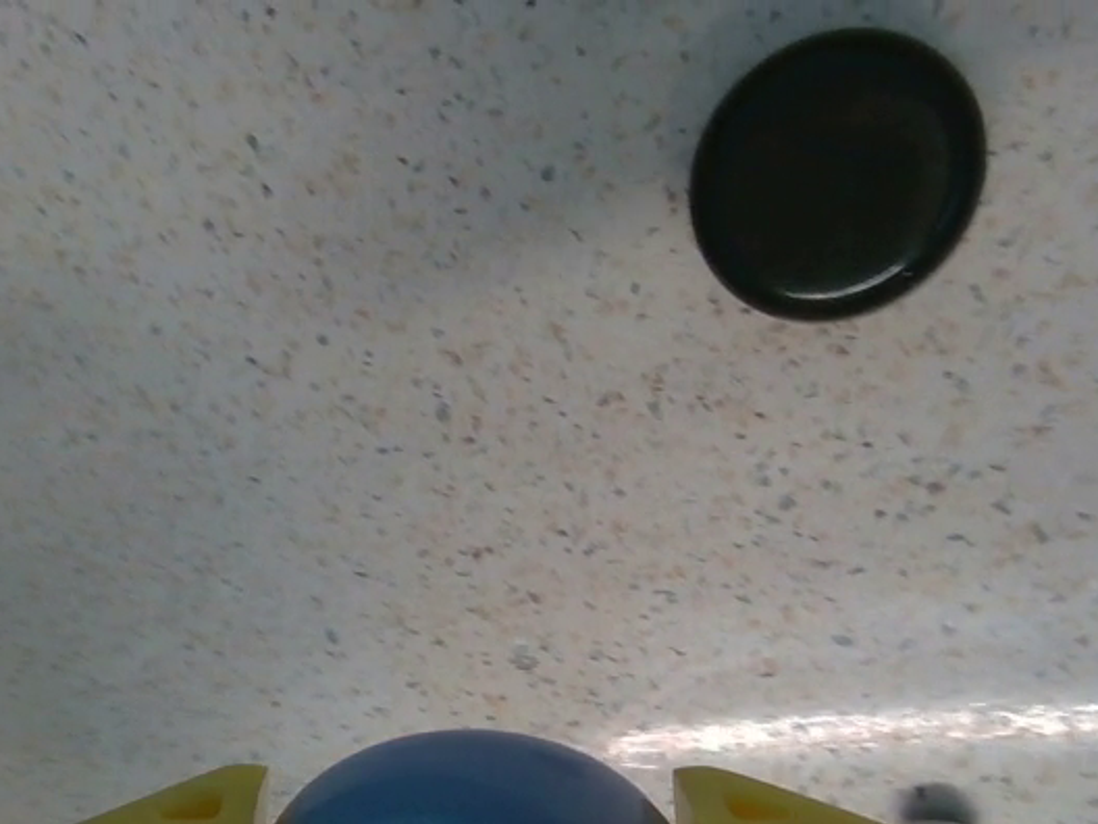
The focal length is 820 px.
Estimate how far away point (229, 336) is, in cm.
23.1
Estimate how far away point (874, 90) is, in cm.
13.4
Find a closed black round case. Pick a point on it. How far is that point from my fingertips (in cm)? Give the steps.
Where the fingertips would meet: pixel (476, 810), depth: about 9.3 cm
Closed black round case: pixel (839, 171), depth: about 14.0 cm
Ahead = object depth - fingertip depth = 14.0 - 9.3 = 4.7 cm
Right of the fingertips: about 6.3 cm
Down from the fingertips: about -9.3 cm
Distance = sqrt(ahead^2 + right^2 + down^2) = sqrt(4.7^2 + 6.3^2 + (-9.3)^2) = 12.2 cm
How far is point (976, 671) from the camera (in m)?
0.176
